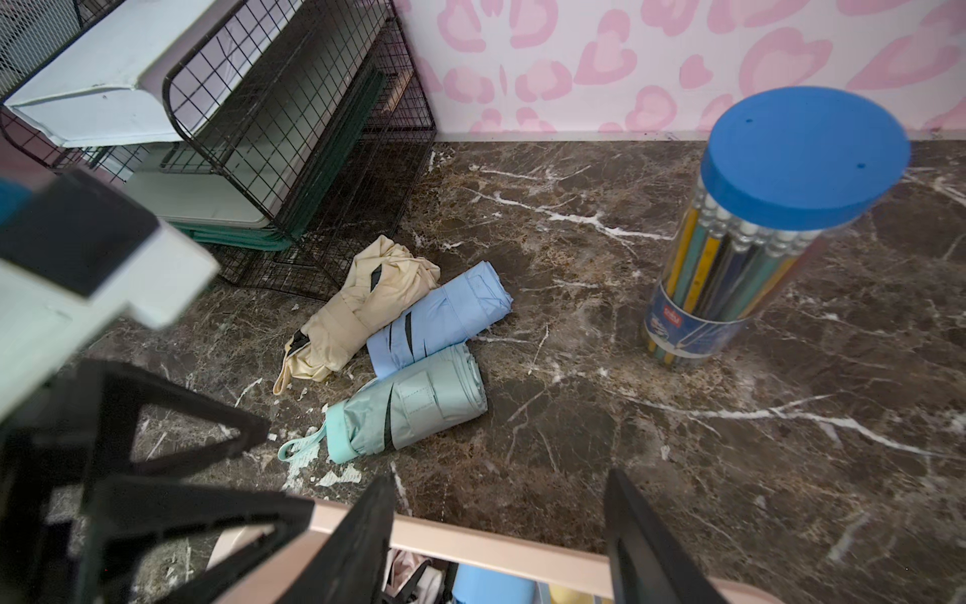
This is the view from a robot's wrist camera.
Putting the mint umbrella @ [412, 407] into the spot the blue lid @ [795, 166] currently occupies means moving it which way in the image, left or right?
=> right
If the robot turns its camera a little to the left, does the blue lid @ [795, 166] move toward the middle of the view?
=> no
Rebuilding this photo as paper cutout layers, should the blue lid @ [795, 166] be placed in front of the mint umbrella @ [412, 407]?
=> yes
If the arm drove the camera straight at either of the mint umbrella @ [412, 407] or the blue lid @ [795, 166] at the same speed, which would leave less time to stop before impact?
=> the blue lid
